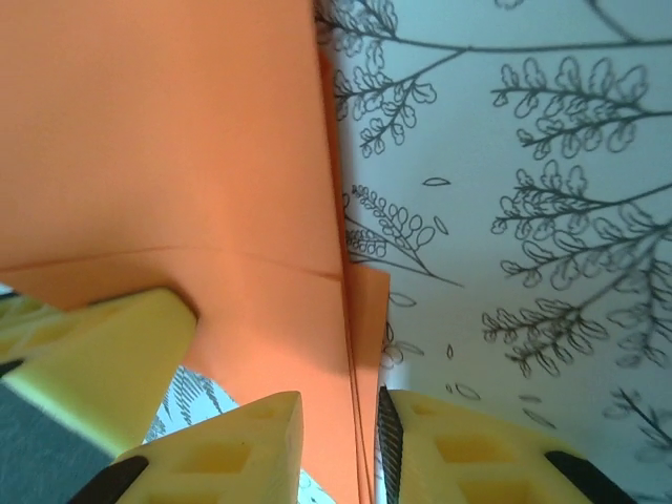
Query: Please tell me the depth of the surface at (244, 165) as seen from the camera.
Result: The depth is 3.6 inches.
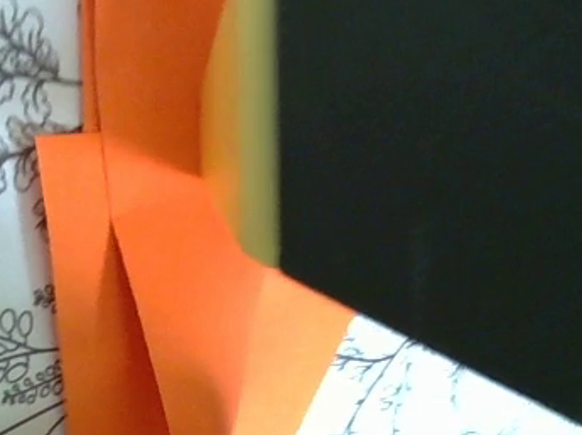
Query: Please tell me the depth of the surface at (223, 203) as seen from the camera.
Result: The depth is 3.3 inches.
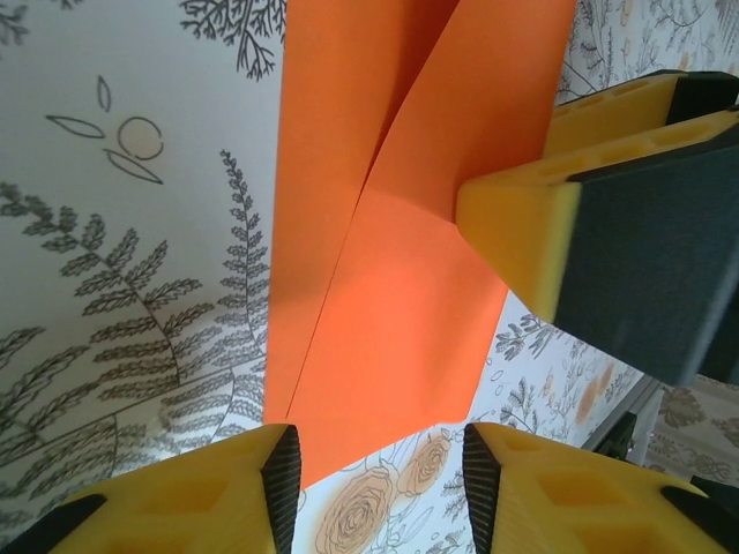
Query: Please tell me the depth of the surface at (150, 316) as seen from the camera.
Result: The depth is 3.4 inches.
